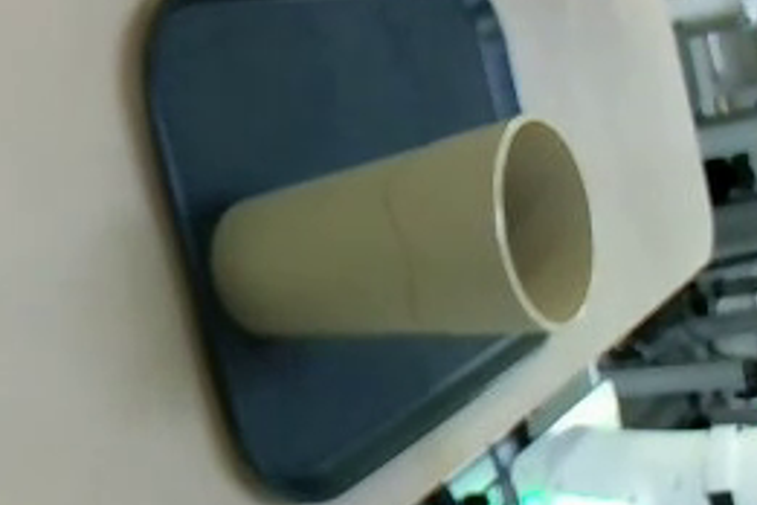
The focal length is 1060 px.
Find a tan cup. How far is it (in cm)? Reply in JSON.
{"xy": [459, 236], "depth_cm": 38.5}
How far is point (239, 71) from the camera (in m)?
0.518
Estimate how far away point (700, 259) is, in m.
0.998
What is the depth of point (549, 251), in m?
0.444
